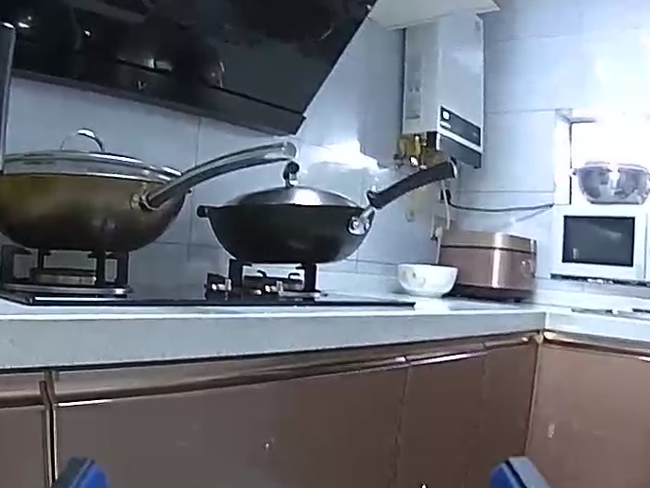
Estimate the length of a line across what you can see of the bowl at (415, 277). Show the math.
Physical size ≈ 17.2 cm
Edges: (398, 280), (455, 280)
Apparent size = 455 − 398 = 57 px
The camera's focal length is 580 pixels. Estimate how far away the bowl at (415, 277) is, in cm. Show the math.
Distance = focal length × physical size / apparent size = 580 × 17.2 / 57 = 175.0 cm
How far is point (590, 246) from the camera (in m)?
1.739
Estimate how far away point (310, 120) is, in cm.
151.5
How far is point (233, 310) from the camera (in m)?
0.664
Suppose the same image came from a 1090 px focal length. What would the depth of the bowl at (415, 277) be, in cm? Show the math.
Distance = focal length × physical size / apparent size = 1090 × 17.2 / 57 = 328.9 cm
